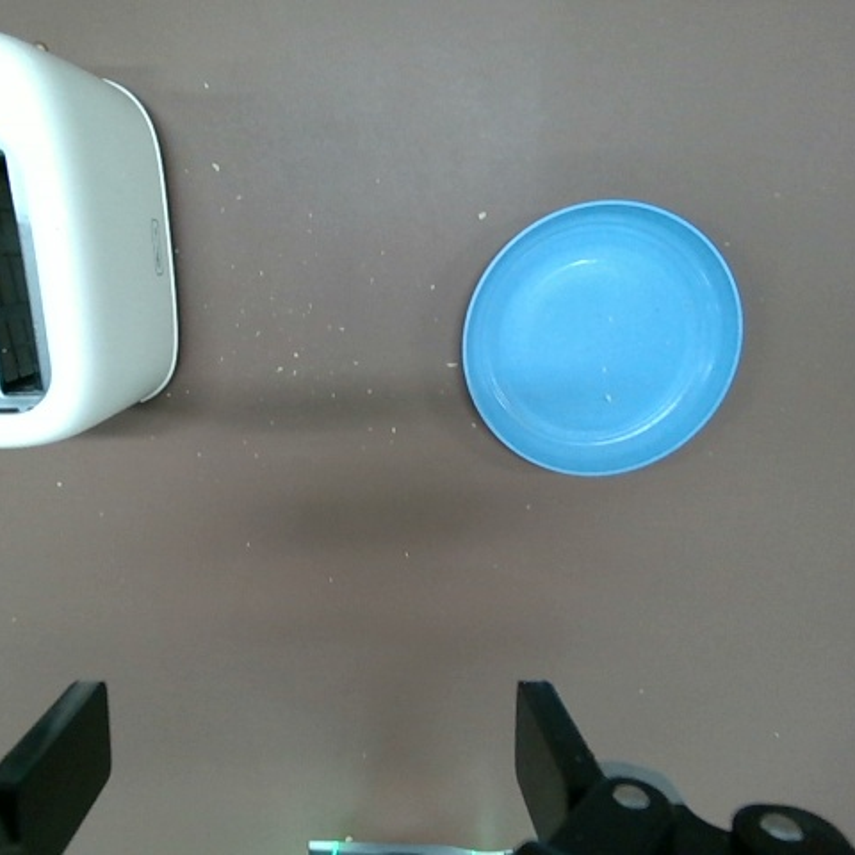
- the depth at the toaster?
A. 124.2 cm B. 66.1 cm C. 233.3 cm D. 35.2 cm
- D. 35.2 cm
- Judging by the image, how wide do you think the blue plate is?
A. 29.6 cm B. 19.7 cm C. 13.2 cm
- B. 19.7 cm
